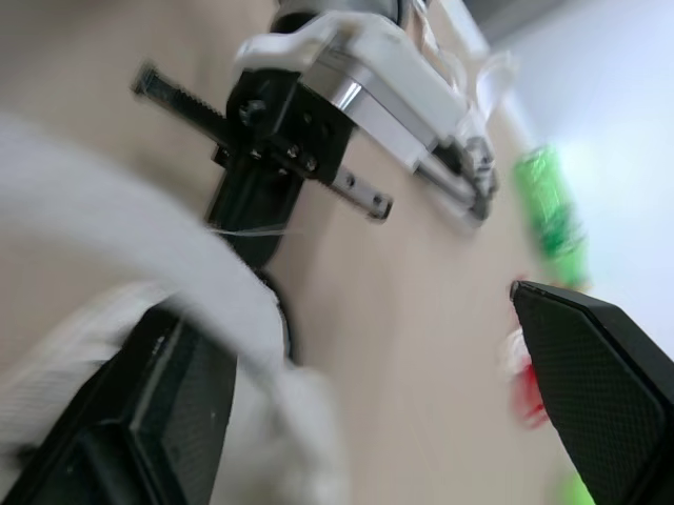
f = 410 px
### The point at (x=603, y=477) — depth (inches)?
~2.7 in

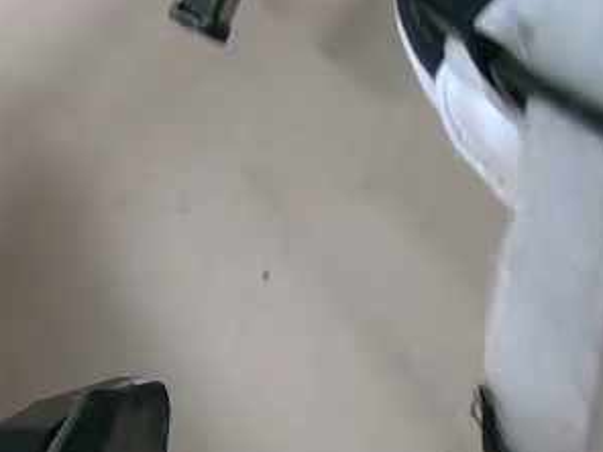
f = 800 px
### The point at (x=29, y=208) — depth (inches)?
~10.9 in

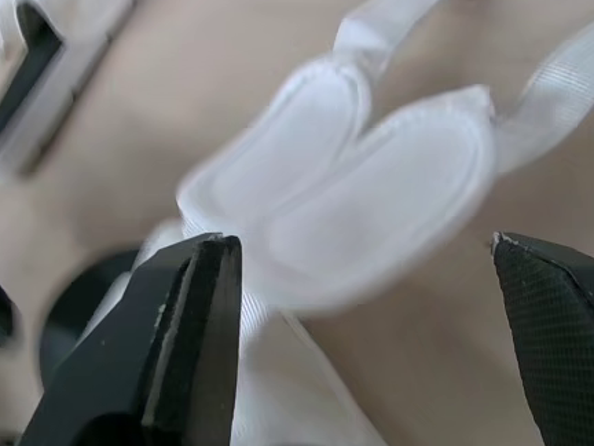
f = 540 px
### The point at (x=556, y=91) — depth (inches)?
~6.0 in

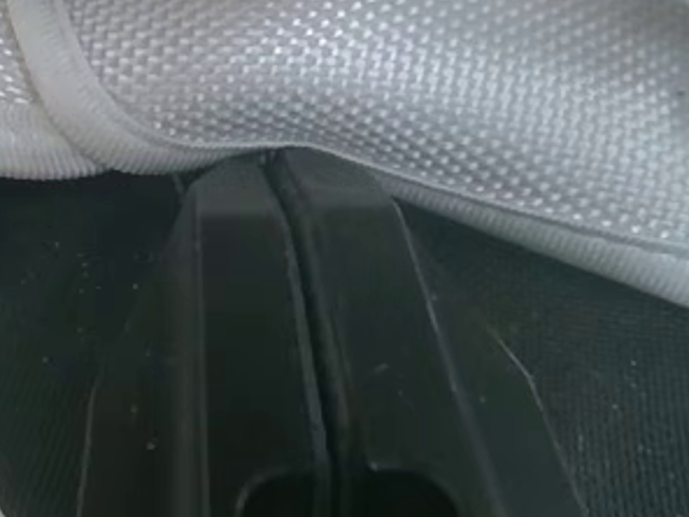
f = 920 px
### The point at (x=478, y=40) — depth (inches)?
~4.0 in

